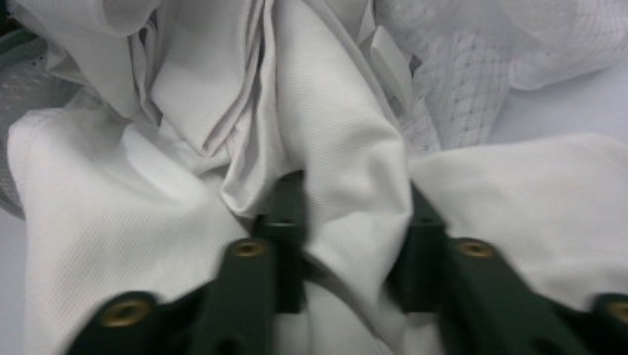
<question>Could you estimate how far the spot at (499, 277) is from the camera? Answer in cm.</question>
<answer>6.2 centimeters.</answer>
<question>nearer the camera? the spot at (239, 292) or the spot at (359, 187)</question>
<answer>The spot at (239, 292).</answer>
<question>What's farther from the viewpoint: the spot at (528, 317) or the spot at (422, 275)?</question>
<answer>The spot at (422, 275).</answer>
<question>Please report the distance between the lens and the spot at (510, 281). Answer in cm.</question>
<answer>6.1 centimeters.</answer>
